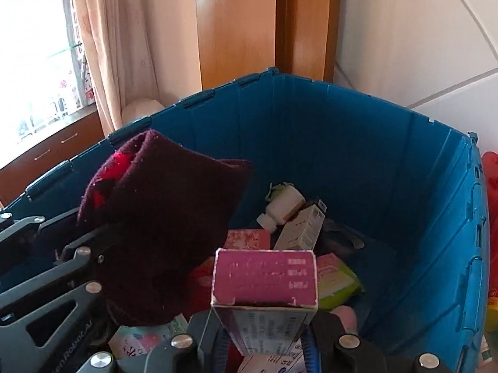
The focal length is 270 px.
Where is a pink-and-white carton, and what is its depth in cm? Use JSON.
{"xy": [263, 289], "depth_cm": 7.2}
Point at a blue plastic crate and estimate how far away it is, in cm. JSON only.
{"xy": [417, 188], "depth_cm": 43.5}
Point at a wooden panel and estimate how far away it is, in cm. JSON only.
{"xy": [237, 5], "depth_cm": 53.2}
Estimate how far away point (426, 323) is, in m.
0.17
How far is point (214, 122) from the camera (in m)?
0.38
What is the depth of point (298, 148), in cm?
54.9
